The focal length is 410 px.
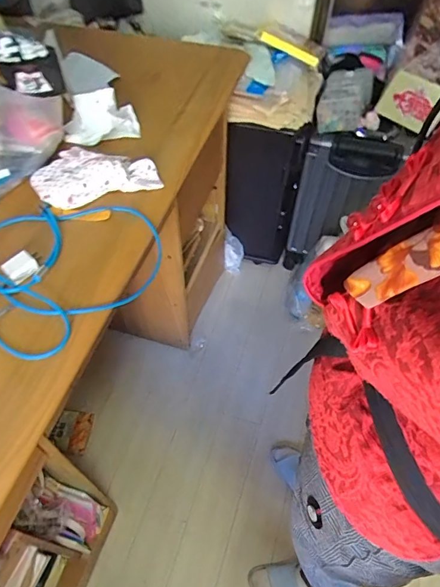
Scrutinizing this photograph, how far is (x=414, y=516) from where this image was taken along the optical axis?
0.319 metres

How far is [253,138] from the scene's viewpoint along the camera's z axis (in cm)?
133.8

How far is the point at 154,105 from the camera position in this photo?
100.8cm

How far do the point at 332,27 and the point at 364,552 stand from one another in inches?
62.26

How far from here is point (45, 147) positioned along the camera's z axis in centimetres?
78.9

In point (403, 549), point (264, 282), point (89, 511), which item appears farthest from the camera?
point (264, 282)

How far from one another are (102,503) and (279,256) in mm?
1119

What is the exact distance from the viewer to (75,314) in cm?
63.0

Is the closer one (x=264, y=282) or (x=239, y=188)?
(x=239, y=188)

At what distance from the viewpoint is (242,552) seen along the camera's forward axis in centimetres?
107.7

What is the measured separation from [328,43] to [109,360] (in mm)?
1247

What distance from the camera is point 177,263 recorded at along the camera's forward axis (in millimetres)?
1175

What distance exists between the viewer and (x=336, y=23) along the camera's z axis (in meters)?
1.536

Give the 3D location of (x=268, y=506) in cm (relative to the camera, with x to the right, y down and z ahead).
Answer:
(14.8, 64.3, 115.3)

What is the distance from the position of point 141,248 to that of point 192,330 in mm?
807

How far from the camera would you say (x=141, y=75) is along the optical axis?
3.619 feet

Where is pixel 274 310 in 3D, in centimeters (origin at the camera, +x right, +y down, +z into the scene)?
(20.5, 8.1, 162.1)

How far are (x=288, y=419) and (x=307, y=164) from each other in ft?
2.655

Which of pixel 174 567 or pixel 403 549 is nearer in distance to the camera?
pixel 403 549

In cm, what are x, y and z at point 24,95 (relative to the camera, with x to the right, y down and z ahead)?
(-31.2, -30.0, 71.8)

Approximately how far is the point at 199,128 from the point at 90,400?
0.867 m

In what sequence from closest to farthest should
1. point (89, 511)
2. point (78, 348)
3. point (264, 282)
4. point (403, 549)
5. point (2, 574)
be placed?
point (403, 549) < point (78, 348) < point (2, 574) < point (89, 511) < point (264, 282)

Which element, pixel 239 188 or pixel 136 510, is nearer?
pixel 136 510
